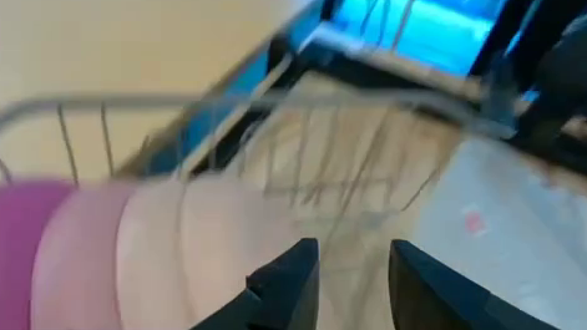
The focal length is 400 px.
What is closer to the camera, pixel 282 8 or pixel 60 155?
pixel 60 155

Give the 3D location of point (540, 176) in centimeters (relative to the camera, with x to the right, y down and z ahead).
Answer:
(34.9, 1.6, 55.8)

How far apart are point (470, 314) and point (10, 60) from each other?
637mm

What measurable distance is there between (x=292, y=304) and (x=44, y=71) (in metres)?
0.580

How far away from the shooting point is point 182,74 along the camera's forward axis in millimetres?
575

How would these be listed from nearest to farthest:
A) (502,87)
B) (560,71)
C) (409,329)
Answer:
(409,329)
(560,71)
(502,87)

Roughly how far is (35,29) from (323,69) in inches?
16.77

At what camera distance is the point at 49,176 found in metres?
0.405

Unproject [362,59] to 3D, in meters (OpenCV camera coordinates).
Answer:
(0.114, -0.175, 0.679)

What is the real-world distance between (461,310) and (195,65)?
1.915 ft

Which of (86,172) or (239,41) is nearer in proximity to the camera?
(86,172)

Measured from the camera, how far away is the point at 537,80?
1.819 feet

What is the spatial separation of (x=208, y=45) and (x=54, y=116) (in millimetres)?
261

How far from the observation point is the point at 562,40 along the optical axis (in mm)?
530

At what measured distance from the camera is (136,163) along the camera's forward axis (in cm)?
43.7

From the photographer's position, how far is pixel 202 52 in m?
0.626

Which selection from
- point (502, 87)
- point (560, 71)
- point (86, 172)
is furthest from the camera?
point (502, 87)

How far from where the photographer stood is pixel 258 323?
0.201 feet

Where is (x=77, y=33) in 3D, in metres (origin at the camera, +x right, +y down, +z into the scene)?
(-0.318, -0.194, 0.611)

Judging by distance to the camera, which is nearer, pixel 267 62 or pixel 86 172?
pixel 86 172

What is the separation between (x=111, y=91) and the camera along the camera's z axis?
519 millimetres

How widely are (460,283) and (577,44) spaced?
1.894ft

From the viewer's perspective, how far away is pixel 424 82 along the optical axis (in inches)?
25.98
